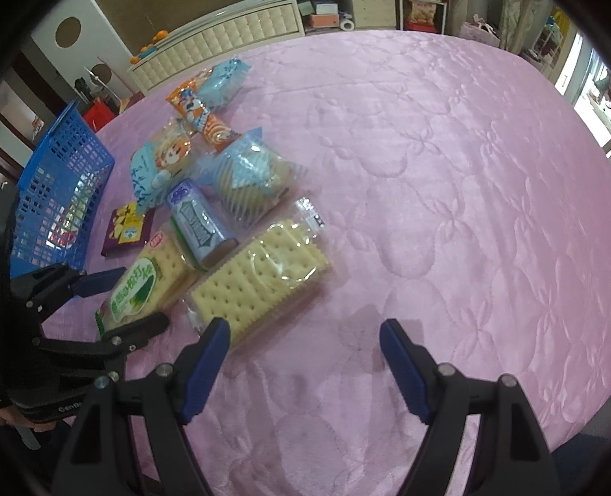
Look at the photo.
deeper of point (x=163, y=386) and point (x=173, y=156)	point (x=173, y=156)
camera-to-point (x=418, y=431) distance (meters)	0.098
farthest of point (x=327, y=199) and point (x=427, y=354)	point (x=327, y=199)
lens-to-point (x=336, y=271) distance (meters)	0.143
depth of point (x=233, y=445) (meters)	0.112
